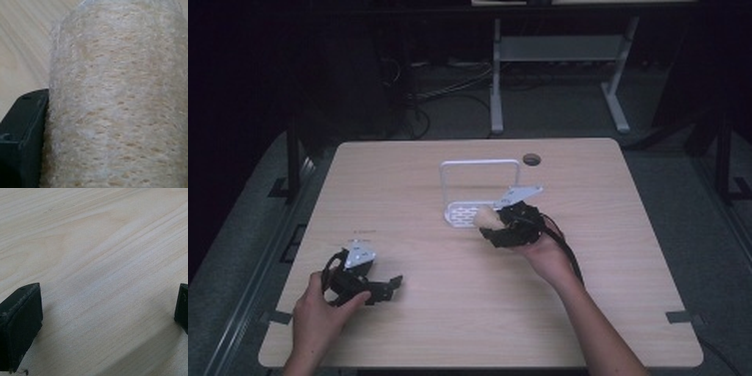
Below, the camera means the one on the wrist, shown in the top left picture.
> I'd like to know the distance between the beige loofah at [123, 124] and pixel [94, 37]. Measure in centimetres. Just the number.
2.3
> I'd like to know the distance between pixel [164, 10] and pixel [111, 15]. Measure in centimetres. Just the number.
1.3
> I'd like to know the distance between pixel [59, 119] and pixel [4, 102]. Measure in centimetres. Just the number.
12.2
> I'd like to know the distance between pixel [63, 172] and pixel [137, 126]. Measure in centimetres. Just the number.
1.9
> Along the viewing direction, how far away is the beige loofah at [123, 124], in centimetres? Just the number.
6.2
